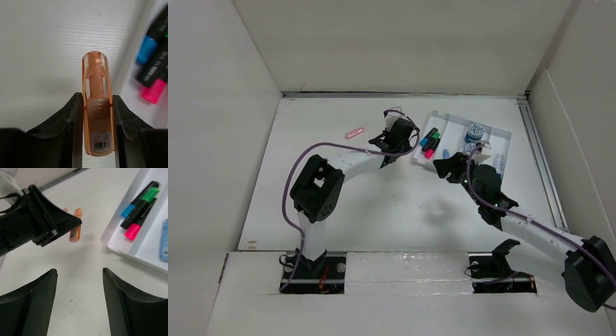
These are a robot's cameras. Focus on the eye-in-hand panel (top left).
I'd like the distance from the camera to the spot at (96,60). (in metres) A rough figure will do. 0.14 m.
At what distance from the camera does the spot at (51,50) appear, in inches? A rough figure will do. 9 in.
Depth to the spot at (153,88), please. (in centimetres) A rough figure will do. 23 cm.
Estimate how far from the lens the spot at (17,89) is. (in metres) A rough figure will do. 0.22 m.
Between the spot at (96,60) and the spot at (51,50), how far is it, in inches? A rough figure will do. 4 in.
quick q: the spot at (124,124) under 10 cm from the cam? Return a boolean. True
